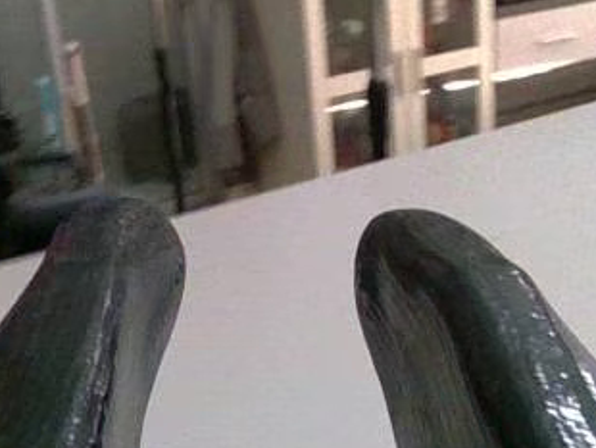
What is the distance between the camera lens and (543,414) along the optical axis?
0.211ft

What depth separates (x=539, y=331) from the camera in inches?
2.85

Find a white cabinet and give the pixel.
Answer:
[397, 33]

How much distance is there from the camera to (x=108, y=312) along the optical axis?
0.230 ft

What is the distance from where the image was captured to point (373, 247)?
104 mm

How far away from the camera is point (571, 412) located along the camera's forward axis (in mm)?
65
